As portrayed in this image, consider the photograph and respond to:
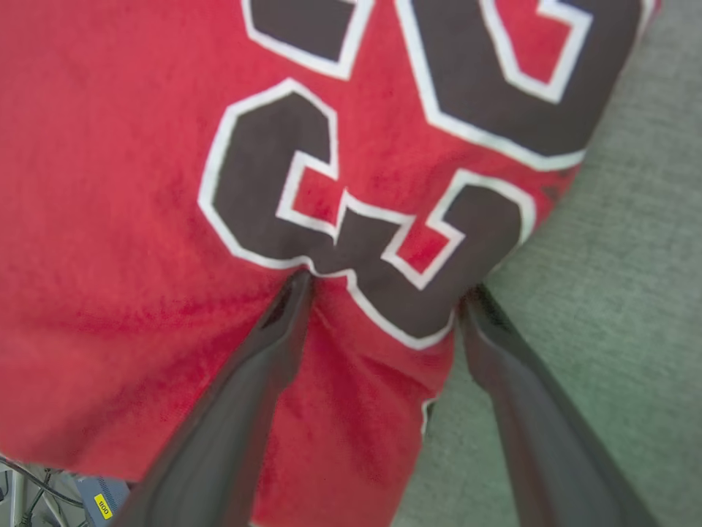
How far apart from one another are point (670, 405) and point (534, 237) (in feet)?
0.179

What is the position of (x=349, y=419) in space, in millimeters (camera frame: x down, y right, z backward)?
(45, 0, -104)

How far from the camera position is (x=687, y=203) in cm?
6.8

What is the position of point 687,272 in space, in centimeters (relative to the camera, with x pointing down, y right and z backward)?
(0.2, 7.4, -7.1)

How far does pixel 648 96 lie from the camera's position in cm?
6.7

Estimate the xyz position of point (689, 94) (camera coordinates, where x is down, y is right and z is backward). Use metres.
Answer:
(-0.035, 0.069, -0.064)

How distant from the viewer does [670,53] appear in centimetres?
6.4

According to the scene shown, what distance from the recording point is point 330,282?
0.099 meters

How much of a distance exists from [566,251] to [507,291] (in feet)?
0.054

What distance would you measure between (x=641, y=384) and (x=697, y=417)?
0.053 ft

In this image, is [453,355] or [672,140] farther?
[453,355]

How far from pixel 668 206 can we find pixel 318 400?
0.327 ft

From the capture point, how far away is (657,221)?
0.232ft

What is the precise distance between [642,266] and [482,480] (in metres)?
0.075

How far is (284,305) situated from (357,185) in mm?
35

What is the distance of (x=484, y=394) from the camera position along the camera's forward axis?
0.096 m

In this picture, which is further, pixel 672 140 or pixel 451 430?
pixel 451 430

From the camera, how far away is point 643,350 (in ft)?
0.257

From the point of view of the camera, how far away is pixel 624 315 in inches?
3.06

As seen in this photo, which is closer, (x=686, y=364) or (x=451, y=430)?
(x=686, y=364)

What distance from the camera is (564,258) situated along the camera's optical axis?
0.258 feet
